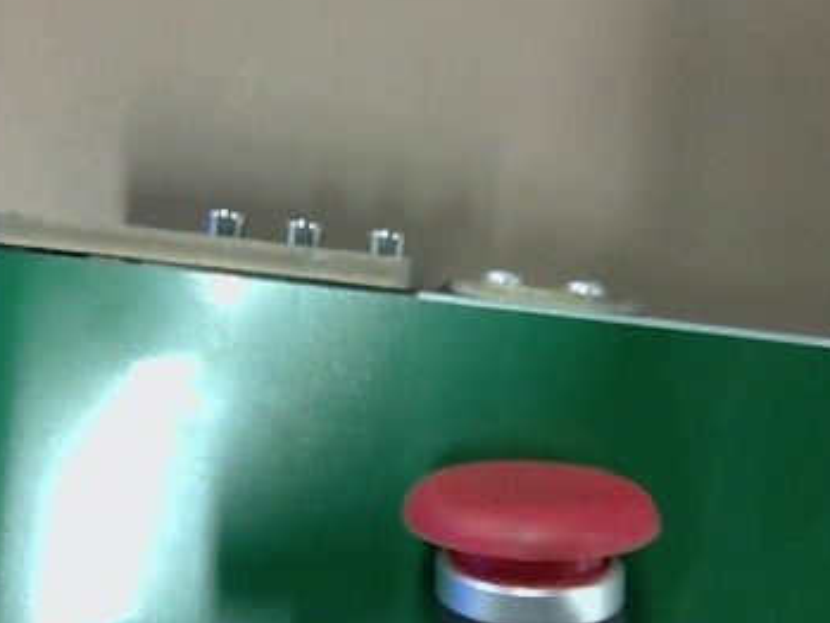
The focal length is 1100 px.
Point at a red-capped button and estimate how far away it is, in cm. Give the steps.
Position in the image: (502, 510)
Edges: (405, 507), (657, 515)
Size in pixels = √((657 - 405)² + (515 - 507)²) = 252 px
True size ≈ 4.3 cm
Distance from the camera = focal length · true size / size in pixels = 1100 · 4.3 / 252 = 18.8 cm
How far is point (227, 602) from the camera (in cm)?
19.2
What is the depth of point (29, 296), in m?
0.19
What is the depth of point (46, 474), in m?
0.19
